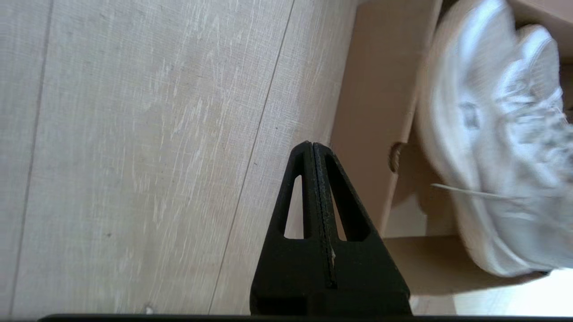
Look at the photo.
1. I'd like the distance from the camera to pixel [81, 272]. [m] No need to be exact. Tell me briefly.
The z-distance from the camera to pixel [81, 272] is 0.31 metres.
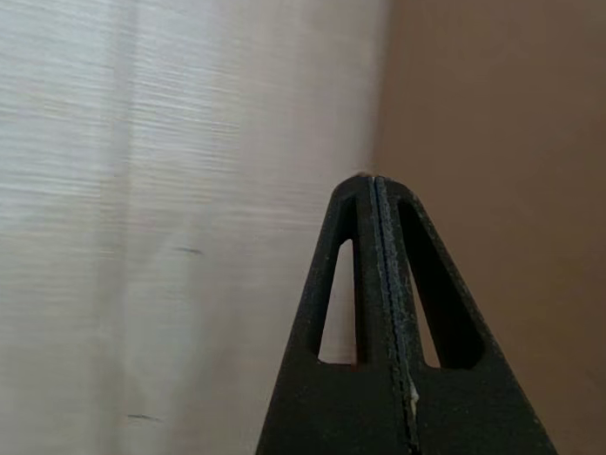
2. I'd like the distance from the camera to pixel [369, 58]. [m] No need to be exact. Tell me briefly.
The z-distance from the camera to pixel [369, 58] is 0.19 metres.
